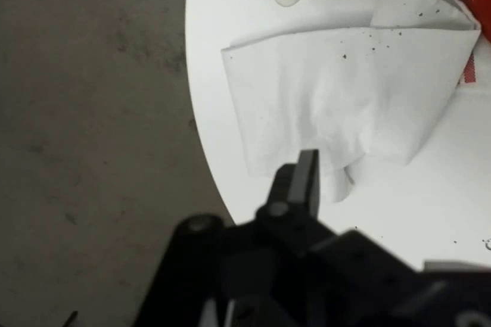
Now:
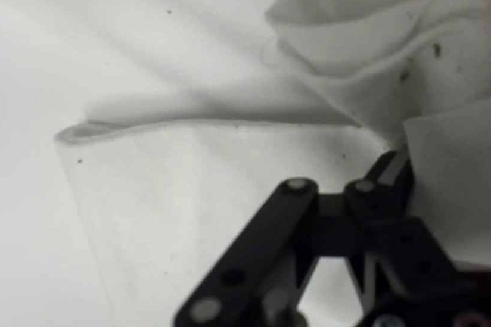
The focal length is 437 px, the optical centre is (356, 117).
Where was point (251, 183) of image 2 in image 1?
[388, 96]
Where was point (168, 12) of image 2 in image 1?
[375, 11]
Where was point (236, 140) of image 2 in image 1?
[387, 73]
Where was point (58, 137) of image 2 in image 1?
[305, 60]
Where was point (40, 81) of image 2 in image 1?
[308, 32]
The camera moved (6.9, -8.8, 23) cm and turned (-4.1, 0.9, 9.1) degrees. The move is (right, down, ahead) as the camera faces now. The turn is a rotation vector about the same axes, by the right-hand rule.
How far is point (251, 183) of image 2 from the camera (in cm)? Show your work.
Match in image 1: (388, 96)
Lens distortion: small
With the camera's turn undone = (388, 96) rotated by (4.1, -0.9, -9.1) degrees = (375, 60)
Shift in x = 375 − 251 = 124 px
Pixels from centre = 375 − 356 = 19 px
Depth = (focal length × move right − pixels from centre × move ahead) ÷ shift = (437 × 6.9 − 19 × 23) ÷ 124 = (3015.3 − 437) ÷ 124 = 2578.3 ÷ 124 = 20.8 cm
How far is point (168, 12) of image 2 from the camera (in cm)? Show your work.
Match in image 1: (375, 11)
Lens distortion: small
With the camera's turn undone = (375, 11) rotated by (4.1, -0.9, -9.1) degrees = (349, -24)
Shift in x = 349 − 168 = 181 px
Pixels from centre = 349 − 356 = -7 px
Depth = (focal length × move right − pixels from centre × move ahead) ÷ shift = (437 × 6.9 − (-7) × 23) ÷ 181 = (3015.3 − (-161)) ÷ 181 = 3176.3 ÷ 181 = 17.5 cm
